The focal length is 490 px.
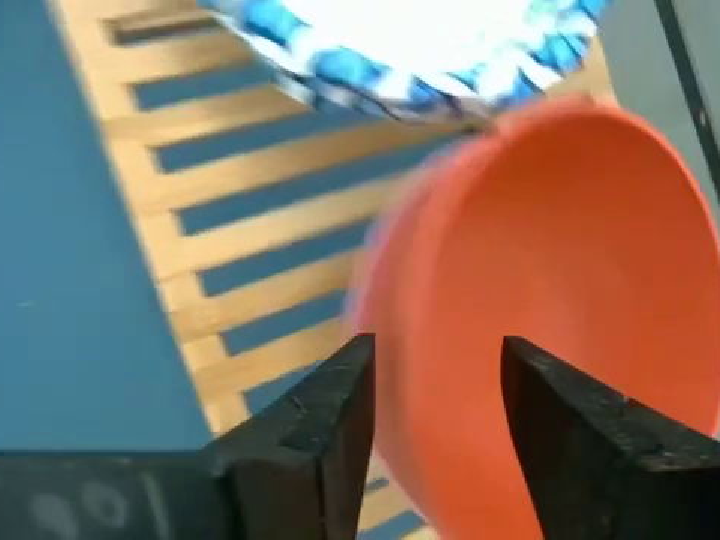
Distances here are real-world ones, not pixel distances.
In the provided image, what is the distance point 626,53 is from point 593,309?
4.483 ft

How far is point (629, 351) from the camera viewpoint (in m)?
0.187

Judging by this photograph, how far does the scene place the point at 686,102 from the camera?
4.235 ft

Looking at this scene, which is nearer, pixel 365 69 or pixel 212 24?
pixel 365 69

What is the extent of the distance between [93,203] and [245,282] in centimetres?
15.9

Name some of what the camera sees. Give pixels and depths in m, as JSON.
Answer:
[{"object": "red bowl", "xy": [584, 255], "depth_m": 0.190}]

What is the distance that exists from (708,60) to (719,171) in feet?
1.055

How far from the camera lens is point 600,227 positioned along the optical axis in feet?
0.602

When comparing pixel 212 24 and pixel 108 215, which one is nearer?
pixel 212 24

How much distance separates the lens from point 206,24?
0.713 ft

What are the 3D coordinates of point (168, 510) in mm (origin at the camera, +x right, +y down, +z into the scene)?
(-14, 18, 37)

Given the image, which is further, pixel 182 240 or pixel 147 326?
pixel 147 326

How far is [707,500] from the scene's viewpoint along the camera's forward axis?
0.043 metres

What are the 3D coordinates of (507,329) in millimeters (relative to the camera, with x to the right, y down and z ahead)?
(60, 24, 193)

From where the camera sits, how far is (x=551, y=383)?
7.7 centimetres

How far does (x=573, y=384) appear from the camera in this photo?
0.077 meters

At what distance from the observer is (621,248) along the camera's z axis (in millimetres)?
184
